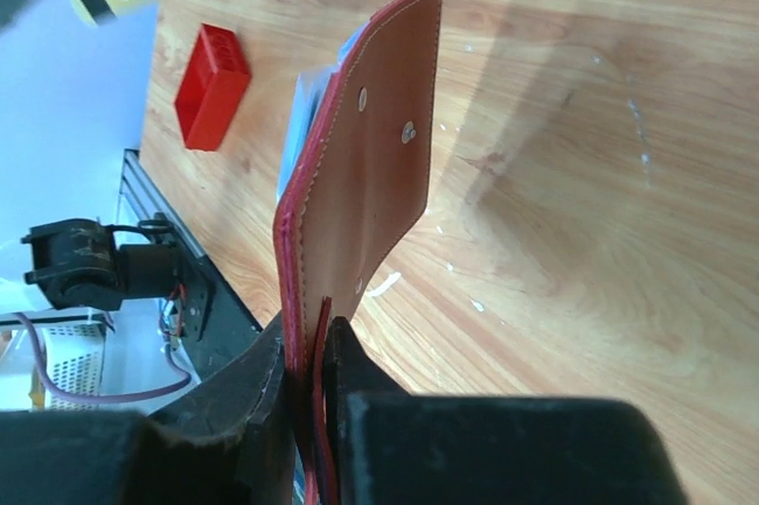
Query: Is the thin red leather at pixel (354, 200) beyond where the jaws end up after a 0.02 metres advance along their pointing direction?
(A) Yes
(B) No
Result: A
Query: how far is the thin red leather at pixel (354, 200) off the gripper centerline, left or right?
Result: Right by 0.012 metres.
